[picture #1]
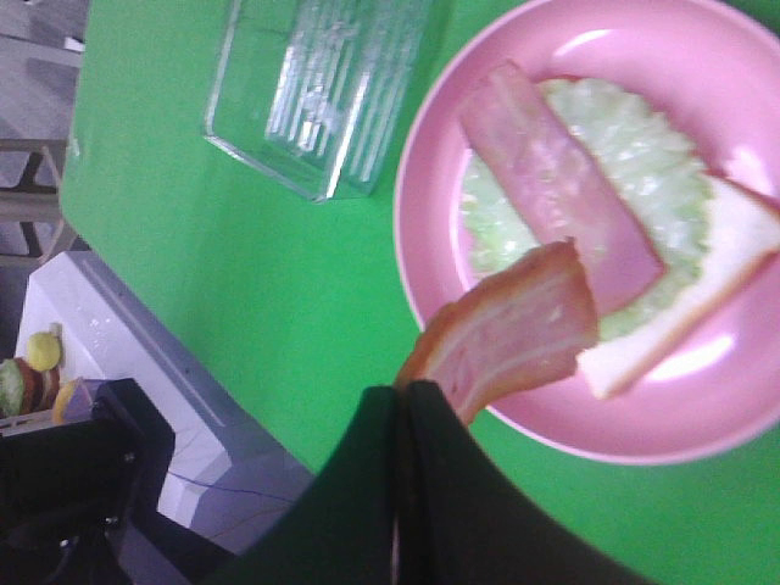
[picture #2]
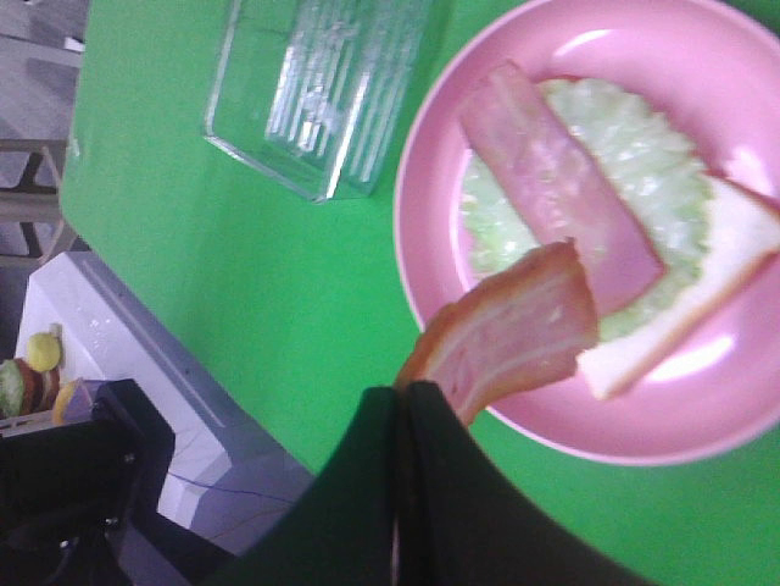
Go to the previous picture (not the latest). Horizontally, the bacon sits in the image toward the right.
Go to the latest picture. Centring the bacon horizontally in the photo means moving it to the left.
